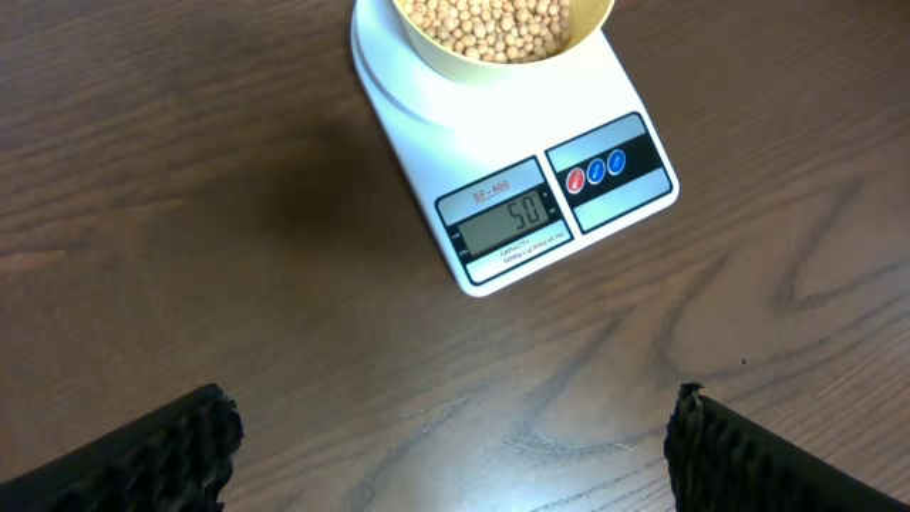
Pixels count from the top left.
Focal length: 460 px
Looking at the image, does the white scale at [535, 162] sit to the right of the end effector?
Yep
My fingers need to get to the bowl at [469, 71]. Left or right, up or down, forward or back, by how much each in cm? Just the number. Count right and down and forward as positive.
(0.6, -5.4, 17.3)
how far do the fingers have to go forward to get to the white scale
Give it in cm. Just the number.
20.0
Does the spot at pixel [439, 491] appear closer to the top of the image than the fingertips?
Nope
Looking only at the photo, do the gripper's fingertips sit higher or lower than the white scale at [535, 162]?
Lower
